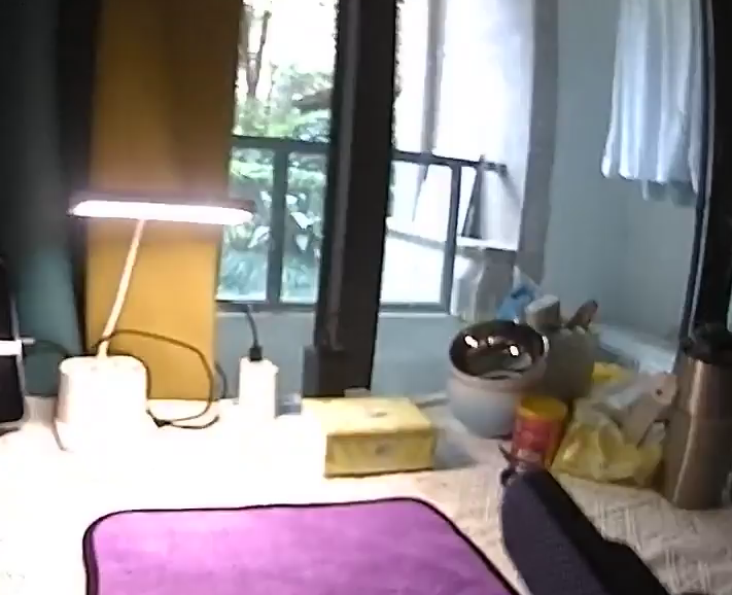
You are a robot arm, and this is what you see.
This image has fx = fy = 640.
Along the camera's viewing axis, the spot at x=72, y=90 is 55 cm out.
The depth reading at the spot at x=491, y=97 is 266 cm.
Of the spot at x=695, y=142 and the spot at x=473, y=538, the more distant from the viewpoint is the spot at x=695, y=142.
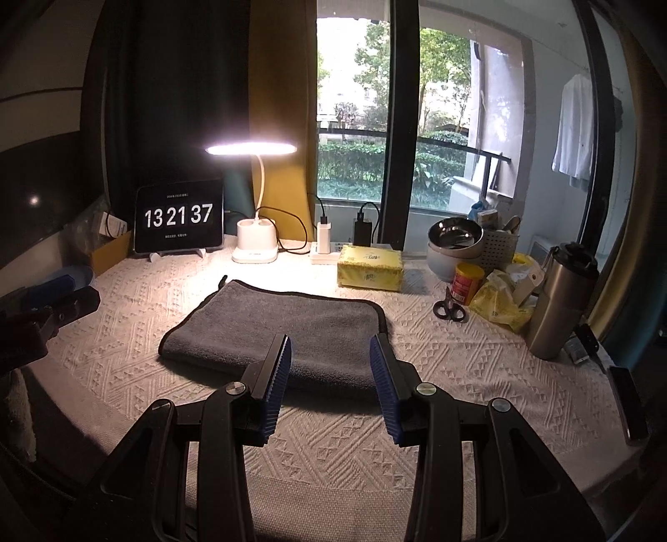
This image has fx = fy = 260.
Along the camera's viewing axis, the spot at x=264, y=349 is 31 cm out.
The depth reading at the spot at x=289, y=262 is 56 cm.
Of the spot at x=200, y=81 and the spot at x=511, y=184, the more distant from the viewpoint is the spot at x=511, y=184.
